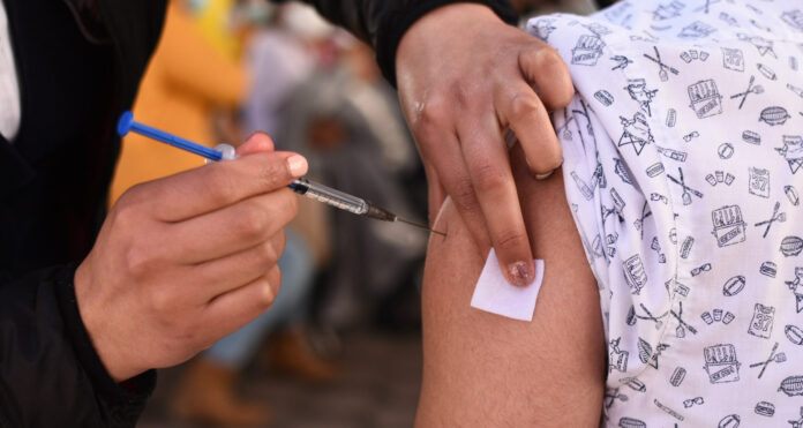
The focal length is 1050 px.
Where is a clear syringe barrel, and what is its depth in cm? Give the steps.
Position in the image: (330, 196)
Endpoints: (292, 184), (367, 209)
Apparent size = √((367 - 292)² + (209 - 184)²) = 79 px
Actual size ≈ 3.0 cm
Distance from the camera = focal length · actual size / apparent size = 1050 · 3.0 / 79 = 39.9 cm
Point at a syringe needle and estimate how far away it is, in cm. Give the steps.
Position in the image: (420, 226)
Endpoints: (396, 217), (445, 235)
Apparent size = √((445 - 396)² + (235 - 217)²) = 52 px
Actual size ≈ 2.1 cm
Distance from the camera = focal length · actual size / apparent size = 1050 · 2.1 / 52 = 42.4 cm
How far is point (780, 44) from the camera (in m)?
0.38
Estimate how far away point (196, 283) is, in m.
0.34
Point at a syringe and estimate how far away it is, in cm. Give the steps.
Position in the image: (295, 186)
Endpoints: (118, 121), (445, 234)
Apparent size = √((445 - 118)² + (234 - 121)²) = 346 px
Actual size ≈ 12.7 cm
Distance from the camera = focal length · actual size / apparent size = 1050 · 12.7 / 346 = 38.5 cm
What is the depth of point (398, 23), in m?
0.44
